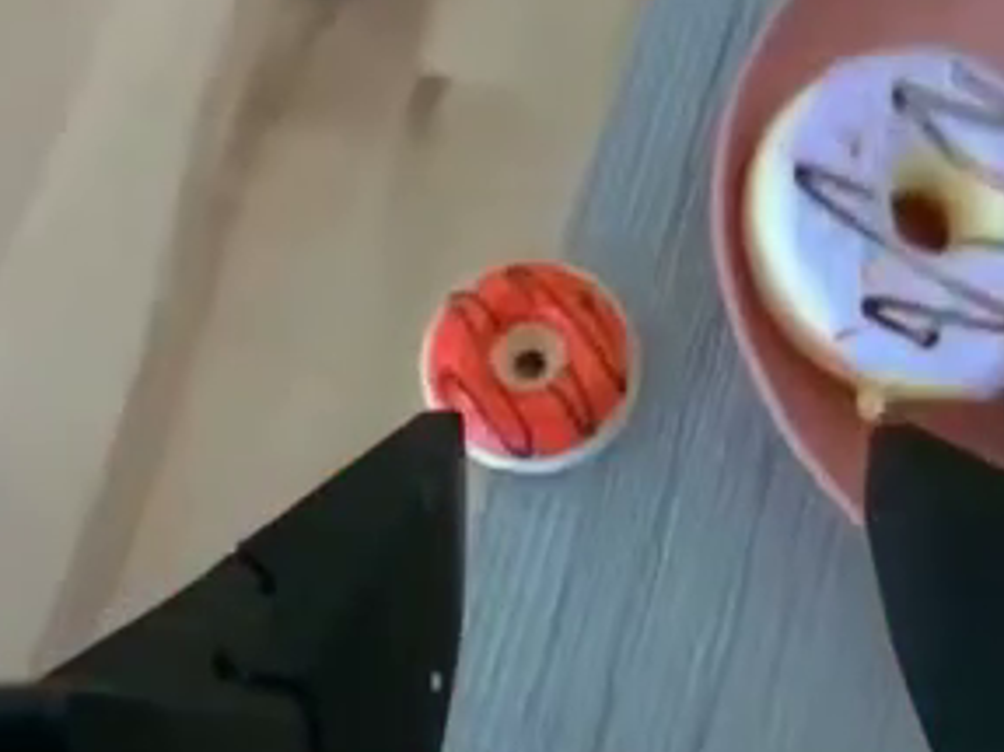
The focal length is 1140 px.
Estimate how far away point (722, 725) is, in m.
0.289
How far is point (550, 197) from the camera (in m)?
0.356
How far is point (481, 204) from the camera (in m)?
0.355
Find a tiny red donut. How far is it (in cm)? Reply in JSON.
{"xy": [526, 344], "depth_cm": 29.8}
